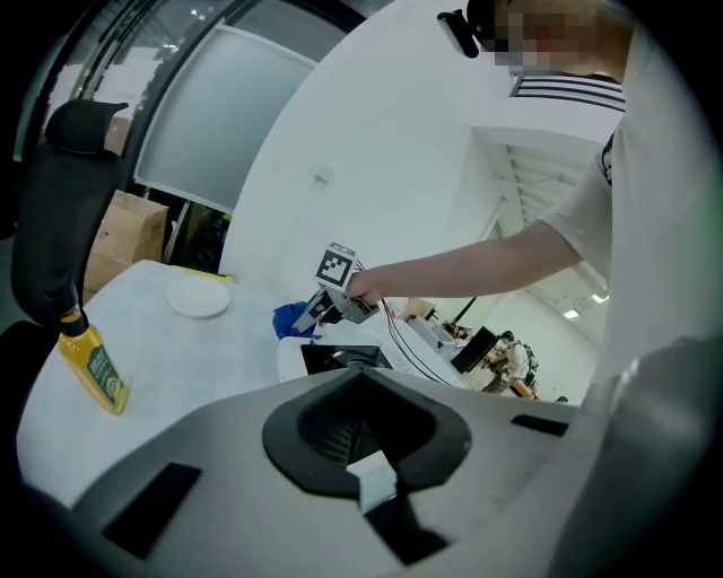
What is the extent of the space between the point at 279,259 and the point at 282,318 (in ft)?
2.666

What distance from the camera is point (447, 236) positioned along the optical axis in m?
1.577

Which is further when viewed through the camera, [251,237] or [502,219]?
[502,219]

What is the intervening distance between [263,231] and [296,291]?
1.584 feet

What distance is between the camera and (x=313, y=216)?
0.977 metres

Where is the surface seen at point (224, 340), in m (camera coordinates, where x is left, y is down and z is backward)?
(0.287, 0.115, -0.295)

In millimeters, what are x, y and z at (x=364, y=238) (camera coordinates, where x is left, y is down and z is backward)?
(-29, -346, -1206)

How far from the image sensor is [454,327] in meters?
2.886

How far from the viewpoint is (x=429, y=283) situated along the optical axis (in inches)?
11.24

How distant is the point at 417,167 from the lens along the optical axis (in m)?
1.060

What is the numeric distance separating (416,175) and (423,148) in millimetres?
211

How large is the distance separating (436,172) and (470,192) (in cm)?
55.6

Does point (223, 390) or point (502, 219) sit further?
point (502, 219)

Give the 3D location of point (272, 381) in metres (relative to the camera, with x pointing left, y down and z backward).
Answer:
(0.171, 0.186, -0.287)

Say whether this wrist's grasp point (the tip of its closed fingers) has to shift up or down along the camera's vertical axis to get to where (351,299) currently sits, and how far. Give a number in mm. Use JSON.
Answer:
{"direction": "up", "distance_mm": 28}

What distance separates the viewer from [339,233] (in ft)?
3.627

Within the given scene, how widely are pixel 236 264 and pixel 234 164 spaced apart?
2.318 ft

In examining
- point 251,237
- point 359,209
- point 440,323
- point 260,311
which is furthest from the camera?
point 440,323

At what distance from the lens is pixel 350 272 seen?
295 millimetres

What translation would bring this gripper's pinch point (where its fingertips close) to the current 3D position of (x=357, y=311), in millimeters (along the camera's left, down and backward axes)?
(13, -5, -218)

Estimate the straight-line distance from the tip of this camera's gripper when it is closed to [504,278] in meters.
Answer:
0.277

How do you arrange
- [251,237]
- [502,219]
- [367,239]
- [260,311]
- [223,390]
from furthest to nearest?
[502,219] > [367,239] > [251,237] > [260,311] > [223,390]

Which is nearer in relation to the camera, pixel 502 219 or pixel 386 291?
pixel 386 291

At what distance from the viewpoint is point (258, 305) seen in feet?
1.476

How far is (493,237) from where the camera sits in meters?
2.302

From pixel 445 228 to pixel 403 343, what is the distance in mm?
1307

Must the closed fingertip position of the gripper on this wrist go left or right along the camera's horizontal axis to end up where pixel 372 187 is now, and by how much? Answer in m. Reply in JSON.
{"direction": "right", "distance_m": 0.071}
